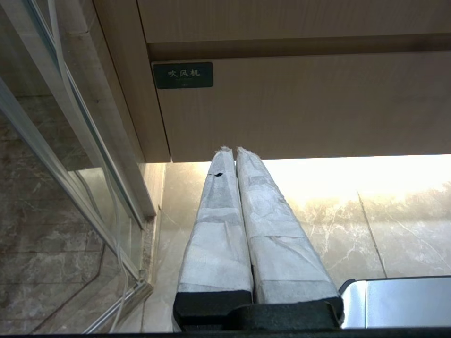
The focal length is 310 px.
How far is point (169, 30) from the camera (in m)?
0.448
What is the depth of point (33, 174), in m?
0.926
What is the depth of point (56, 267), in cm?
74.3
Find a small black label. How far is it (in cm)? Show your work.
Position in the image: (176, 76)
Edges: (154, 76), (212, 74)
Size in pixels = sqrt((212 - 154)^2 + (76 - 74)^2) = 58 px
Physical size: about 9.8 cm
Distance = focal length * physical size / size in pixels = 310 * 9.8 / 58 = 52.4 cm
